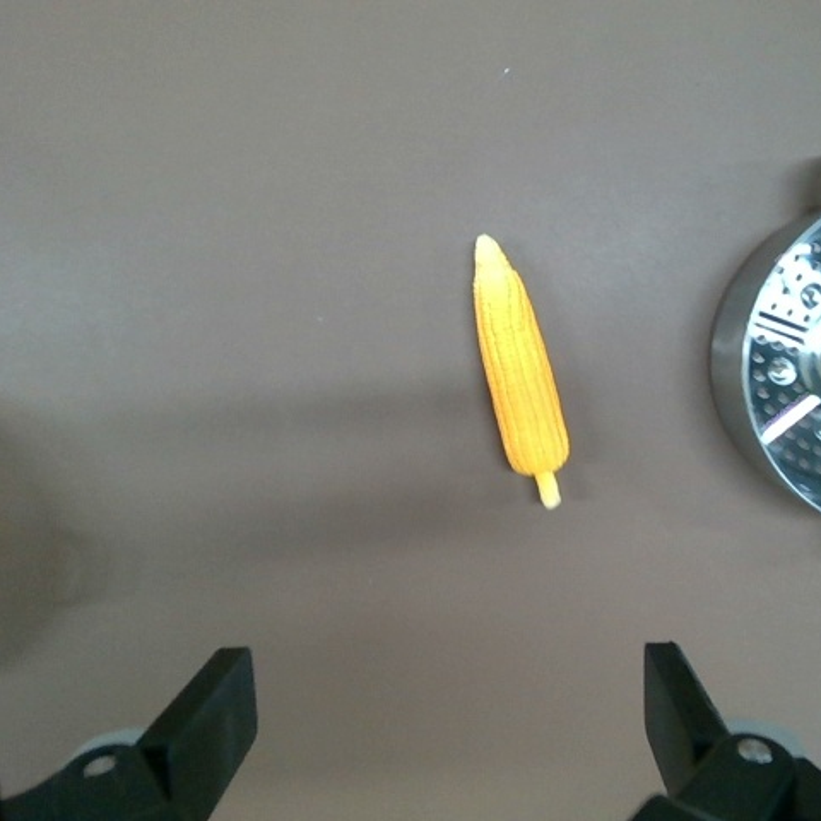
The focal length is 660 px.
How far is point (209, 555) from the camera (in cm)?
54.9
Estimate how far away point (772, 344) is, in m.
0.51
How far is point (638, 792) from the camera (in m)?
0.57
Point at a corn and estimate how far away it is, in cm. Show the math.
Location: (512, 346)
Opposite edges: (484, 234), (552, 507)
Span in the image = √((552 − 484)² + (507 − 234)²) = 281 px
True span ≈ 21.3 cm
Depth = focal length × true span / span in the image = 660 × 21.3 / 281 = 50.0 cm
